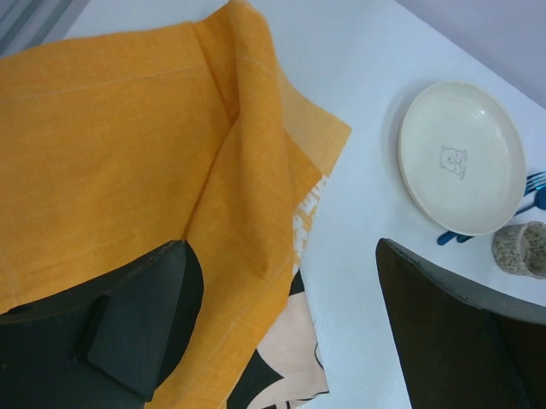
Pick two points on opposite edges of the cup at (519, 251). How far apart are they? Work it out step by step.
Actual span: about 6.5 cm
Opposite edges: (519, 224), (519, 274)
Apparent span = 274 - 224 = 50 px
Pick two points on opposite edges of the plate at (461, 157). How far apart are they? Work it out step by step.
Actual span: about 20.5 cm
Opposite edges: (462, 83), (462, 233)
Apparent span = 233 - 83 = 150 px
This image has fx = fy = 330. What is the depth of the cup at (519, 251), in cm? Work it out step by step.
Depth = focal length * actual span / apparent span = 330 * 6.5 / 50 = 42.9 cm
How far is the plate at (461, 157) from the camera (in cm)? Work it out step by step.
Depth = focal length * actual span / apparent span = 330 * 20.5 / 150 = 45.1 cm
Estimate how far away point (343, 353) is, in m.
0.352
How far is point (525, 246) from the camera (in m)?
0.435
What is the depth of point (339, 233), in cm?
37.1
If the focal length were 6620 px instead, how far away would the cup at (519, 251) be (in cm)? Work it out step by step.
Depth = focal length * actual span / apparent span = 6620 * 6.5 / 50 = 860.6 cm
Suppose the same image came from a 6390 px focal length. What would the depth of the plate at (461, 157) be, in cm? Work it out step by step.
Depth = focal length * actual span / apparent span = 6390 * 20.5 / 150 = 873.3 cm
